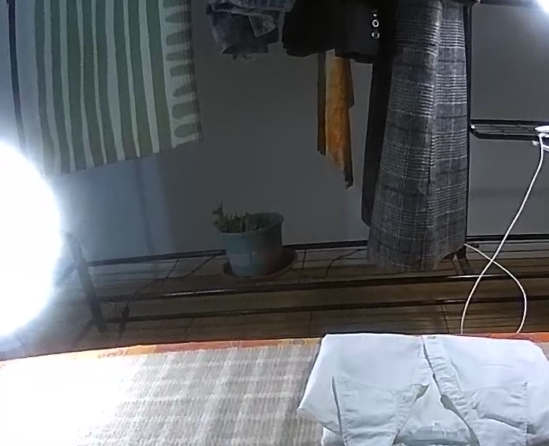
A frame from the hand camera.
Depth comparison between the surface at 14,318 and the white shirt at 440,409: which is farther? Answer in JSON.
=> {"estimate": "surface at 14,318"}
Depth comparison between the surface at 536,115 and the surface at 442,63: which is farther? Answer in JSON.
=> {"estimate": "surface at 536,115"}
Depth comparison between the surface at 111,272 and the surface at 294,175: which is farther? Answer in JSON.
=> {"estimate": "surface at 294,175"}
Depth comparison between the surface at 288,202 and the surface at 148,141: which is farther? Answer in JSON.
=> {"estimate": "surface at 288,202"}
how far the surface at 14,318 from the white shirt at 440,409
[inches] Answer in JSON.
=> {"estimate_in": 27.6}
